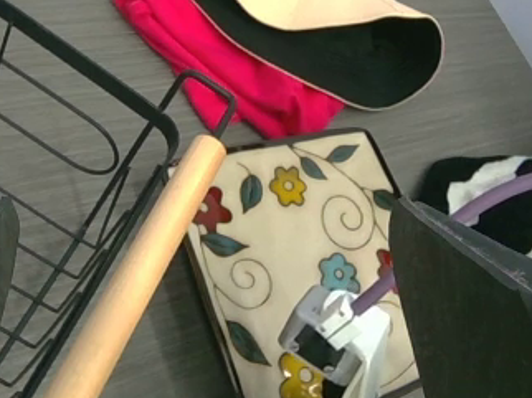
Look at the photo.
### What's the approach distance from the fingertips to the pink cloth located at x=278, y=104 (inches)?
12.2 in

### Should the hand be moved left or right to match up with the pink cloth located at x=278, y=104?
right

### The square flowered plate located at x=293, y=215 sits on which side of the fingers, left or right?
right

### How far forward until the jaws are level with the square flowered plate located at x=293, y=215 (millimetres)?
196 mm

